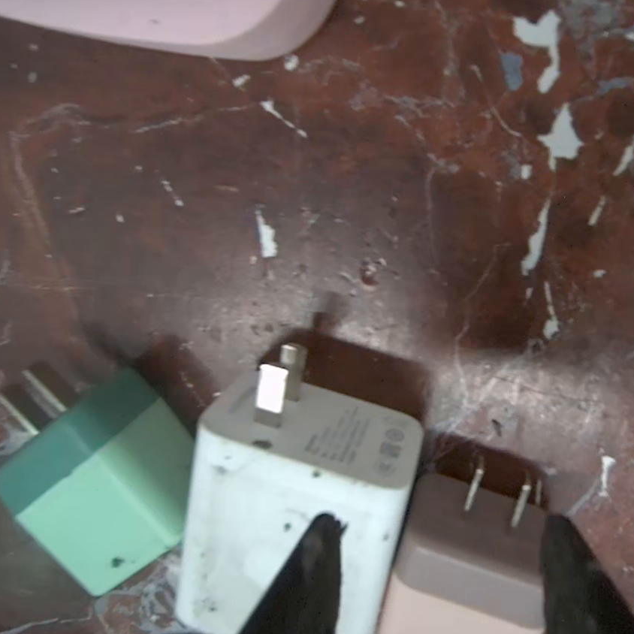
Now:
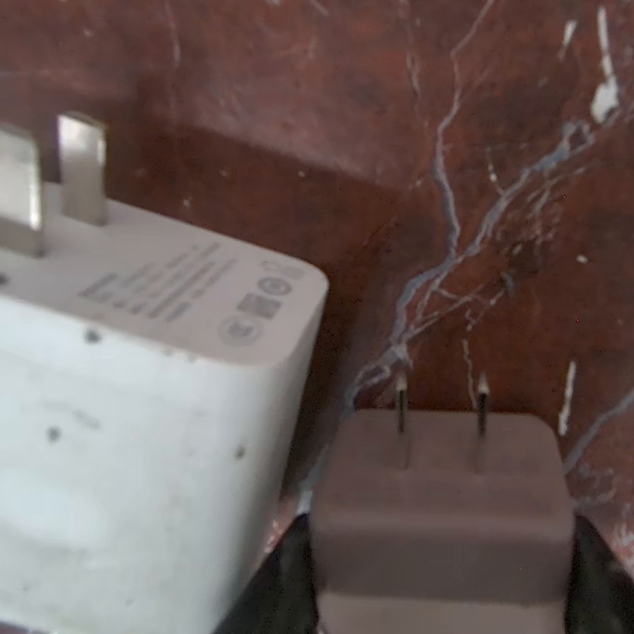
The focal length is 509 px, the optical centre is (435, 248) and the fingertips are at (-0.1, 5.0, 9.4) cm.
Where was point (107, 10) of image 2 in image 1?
[276, 270]
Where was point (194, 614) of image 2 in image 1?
out of view
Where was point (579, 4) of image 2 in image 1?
[534, 279]
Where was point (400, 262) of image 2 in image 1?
[435, 411]
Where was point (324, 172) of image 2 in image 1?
[389, 358]
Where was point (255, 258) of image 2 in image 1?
[379, 415]
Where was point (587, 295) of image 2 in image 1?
[546, 437]
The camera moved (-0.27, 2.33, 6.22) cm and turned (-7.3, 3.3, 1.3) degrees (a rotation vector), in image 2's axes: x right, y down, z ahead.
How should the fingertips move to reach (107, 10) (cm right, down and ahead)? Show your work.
Same point in image 1: (276, 270)
Lens distortion: small, but non-square pixels can throw off triangulation
Estimated depth ≈ 7.8 cm
Right of the camera ≈ -5.1 cm
Down from the camera ≈ -3.5 cm
From the fingertips = (right, down, depth) − fingertips = (-5.1, -3.5, 7.8) − (-0.1, 5.0, 9.4) = (-5.0, -8.5, -1.6) cm
If I closed now, would that point be between the fingertips? no
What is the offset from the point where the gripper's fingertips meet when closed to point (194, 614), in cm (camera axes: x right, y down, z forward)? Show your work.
Same point in image 1: out of view, so can't triangulate
Estimated depth ≈ 7.6 cm
Right of the camera ≈ -3.6 cm
Down from the camera ≈ 5.2 cm
From the fingertips = (right, down, depth) − fingertips = (-3.6, 5.2, 7.6) − (-0.1, 5.0, 9.4) = (-3.5, 0.2, -1.8) cm
If I closed now, would that point be between the fingertips? maybe
